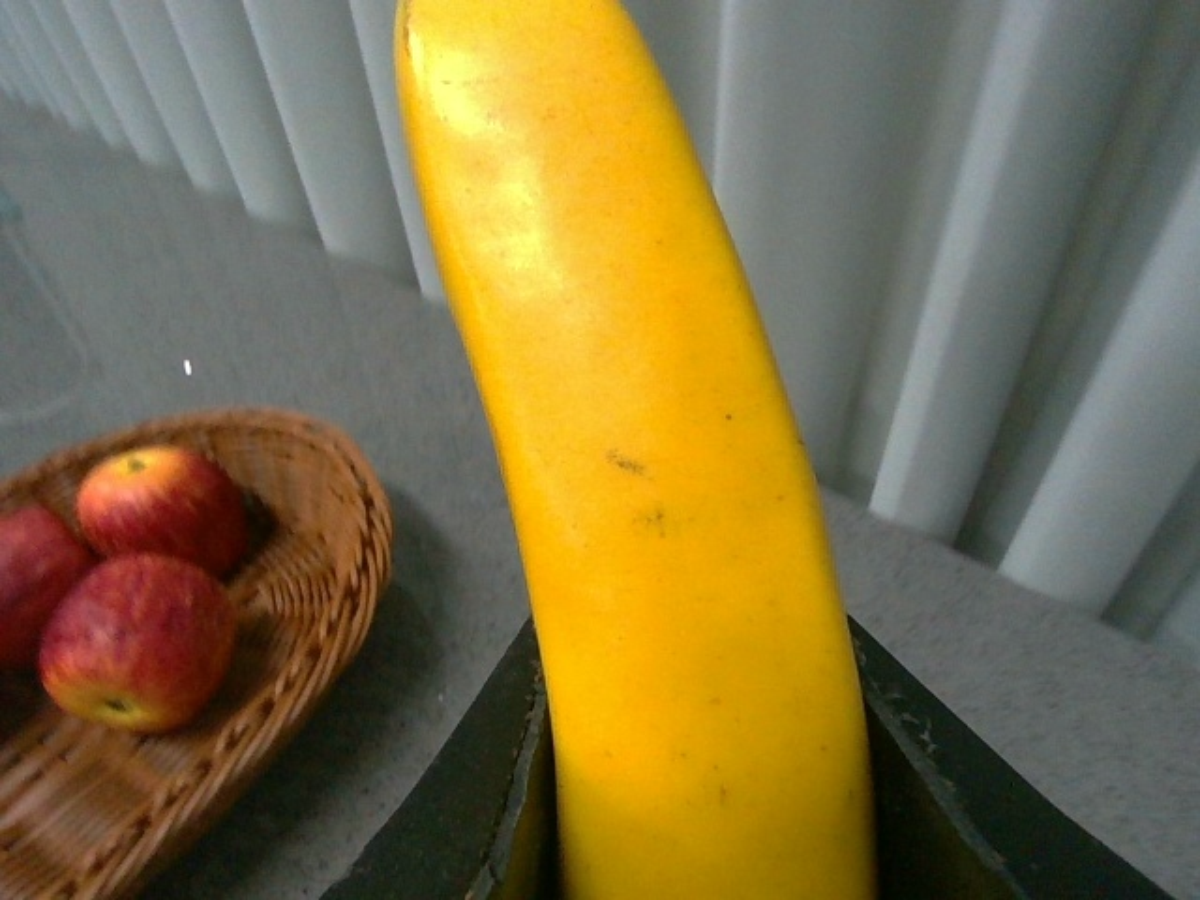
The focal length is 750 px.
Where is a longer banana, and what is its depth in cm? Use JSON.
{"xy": [709, 732], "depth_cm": 6.7}
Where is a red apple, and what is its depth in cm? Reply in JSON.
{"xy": [135, 655], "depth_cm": 30.4}
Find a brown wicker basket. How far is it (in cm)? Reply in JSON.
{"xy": [102, 805], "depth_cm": 31.0}
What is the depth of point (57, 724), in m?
0.341
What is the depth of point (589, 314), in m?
0.074
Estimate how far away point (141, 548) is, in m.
0.363
